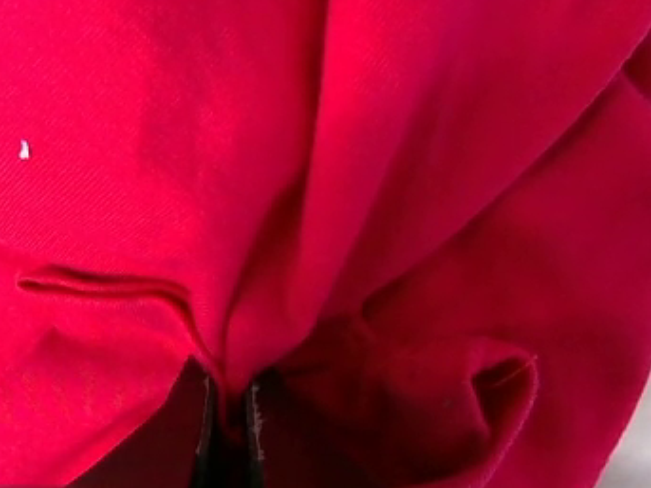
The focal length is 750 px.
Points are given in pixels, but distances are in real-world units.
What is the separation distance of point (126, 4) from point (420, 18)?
4.0cm

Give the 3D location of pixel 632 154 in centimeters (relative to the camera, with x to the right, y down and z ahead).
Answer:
(5.1, -1.5, 13.0)

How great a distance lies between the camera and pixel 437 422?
0.12 metres

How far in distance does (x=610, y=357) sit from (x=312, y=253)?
0.06 meters

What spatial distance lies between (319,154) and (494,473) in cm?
7.1

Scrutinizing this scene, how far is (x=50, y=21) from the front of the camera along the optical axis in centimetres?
10.2

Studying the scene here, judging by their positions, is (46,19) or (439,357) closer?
(46,19)

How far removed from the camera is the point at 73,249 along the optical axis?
0.371 ft

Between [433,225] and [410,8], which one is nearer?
[410,8]

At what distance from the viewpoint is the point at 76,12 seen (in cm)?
10.2

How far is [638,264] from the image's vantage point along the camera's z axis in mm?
135

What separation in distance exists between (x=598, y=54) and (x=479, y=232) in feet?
0.11

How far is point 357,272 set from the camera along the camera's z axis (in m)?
0.12

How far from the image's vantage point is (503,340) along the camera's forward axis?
13.4 cm

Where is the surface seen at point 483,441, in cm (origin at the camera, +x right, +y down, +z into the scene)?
(2.6, 3.3, 12.6)

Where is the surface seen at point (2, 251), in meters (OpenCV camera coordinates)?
(-0.062, 0.001, 0.137)

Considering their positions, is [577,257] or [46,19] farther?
[577,257]

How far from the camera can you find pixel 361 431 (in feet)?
0.41

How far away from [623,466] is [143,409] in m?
0.10

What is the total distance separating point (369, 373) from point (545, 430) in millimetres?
38

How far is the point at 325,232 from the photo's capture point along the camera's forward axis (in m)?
0.11
